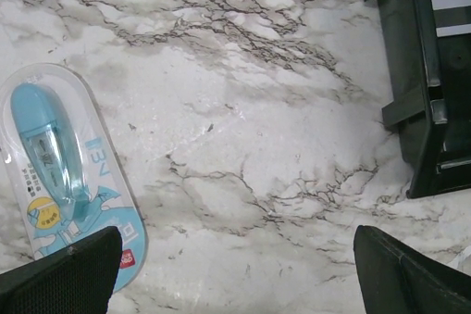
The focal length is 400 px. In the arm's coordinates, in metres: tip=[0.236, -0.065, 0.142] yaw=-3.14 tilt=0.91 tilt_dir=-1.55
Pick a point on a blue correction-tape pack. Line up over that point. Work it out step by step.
Blue correction-tape pack: pixel (75, 200)
Spot straight below the gripper: (248, 217)
Error right in the image ≈ -0.117 m
Error up in the image ≈ 0.011 m
Image right, in the arm's axes = (cos(yaw), sin(yaw)) = (cos(-3.14), sin(-3.14)) = (-1.000, -0.002)
Image up, in the arm's axes = (-sin(yaw), cos(yaw)) = (0.002, -1.000)
Move = error right × image right + error up × image up = -0.117 × (-1.000, -0.002) + 0.011 × (0.002, -1.000) = (0.117, -0.011) m
Goal = tip + move = (0.236, -0.065) + (0.117, -0.011) = (0.353, -0.076) m
Length of the move = √(0.117² + (-0.011)²) = 0.118 m
Already lined up (within 0.02 m)? 0.118 ≥ 0.02, so no
